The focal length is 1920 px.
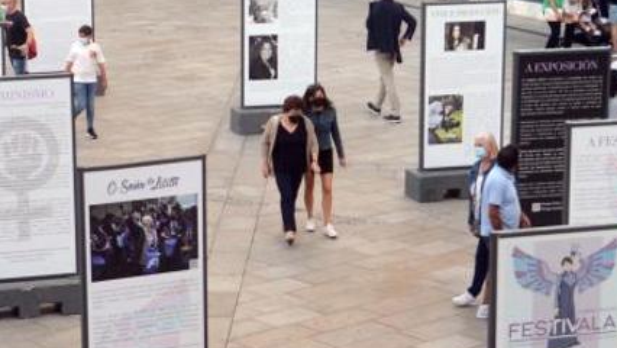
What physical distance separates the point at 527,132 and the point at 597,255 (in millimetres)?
6580

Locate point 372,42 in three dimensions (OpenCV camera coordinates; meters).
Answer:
(0.81, -1.65, 24.20)

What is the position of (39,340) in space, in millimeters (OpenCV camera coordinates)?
(-2244, 1385, 16040)

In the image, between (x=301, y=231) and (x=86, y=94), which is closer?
(x=301, y=231)

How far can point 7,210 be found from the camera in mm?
16504

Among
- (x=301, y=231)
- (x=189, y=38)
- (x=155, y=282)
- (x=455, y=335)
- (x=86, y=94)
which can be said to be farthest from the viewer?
(x=189, y=38)

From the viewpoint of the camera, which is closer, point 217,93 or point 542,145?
point 542,145

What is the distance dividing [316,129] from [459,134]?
6.89ft

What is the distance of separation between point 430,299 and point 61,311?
10.7 feet

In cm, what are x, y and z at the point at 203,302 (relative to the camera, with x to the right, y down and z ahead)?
(-74, 90, 1355)

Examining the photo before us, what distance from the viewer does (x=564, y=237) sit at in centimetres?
1145

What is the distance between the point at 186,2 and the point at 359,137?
472 inches

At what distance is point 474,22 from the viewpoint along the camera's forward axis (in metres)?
20.2

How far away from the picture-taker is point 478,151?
17771 mm

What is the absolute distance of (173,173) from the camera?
13282mm

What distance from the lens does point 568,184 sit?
1423 cm

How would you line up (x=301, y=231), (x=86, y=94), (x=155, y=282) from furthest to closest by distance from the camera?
(x=86, y=94) → (x=301, y=231) → (x=155, y=282)

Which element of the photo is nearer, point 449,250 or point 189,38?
point 449,250

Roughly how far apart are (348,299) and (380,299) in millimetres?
284

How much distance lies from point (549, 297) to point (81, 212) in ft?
10.9

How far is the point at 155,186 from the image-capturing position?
43.3 ft

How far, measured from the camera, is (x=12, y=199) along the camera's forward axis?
16.5 meters

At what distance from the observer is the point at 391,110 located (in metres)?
24.4
